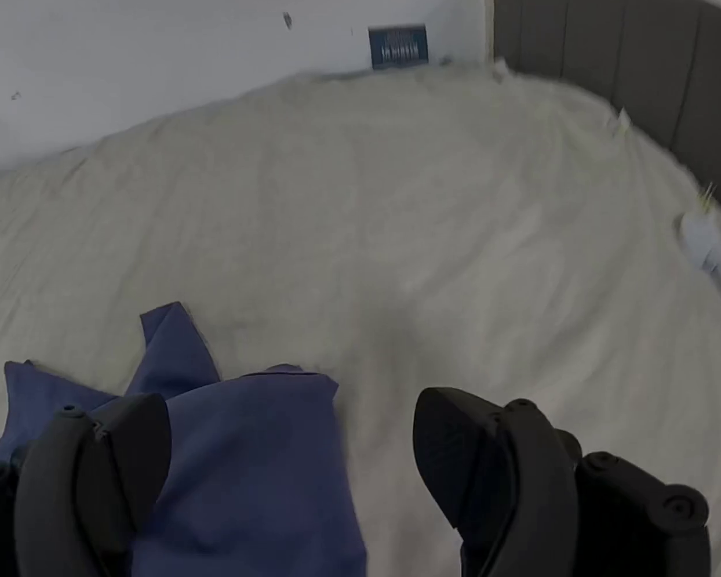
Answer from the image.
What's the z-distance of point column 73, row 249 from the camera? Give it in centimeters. Around 33.6 centimeters.
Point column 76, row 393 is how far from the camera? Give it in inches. 8.2 inches from the camera.
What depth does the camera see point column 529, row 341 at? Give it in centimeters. 24.0 centimeters or so.
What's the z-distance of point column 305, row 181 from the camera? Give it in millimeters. It's roughly 387 millimeters from the lens.
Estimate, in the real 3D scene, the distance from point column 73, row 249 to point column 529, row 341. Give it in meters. Best guess: 0.543 meters.
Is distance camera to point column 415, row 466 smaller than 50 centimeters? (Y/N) Y
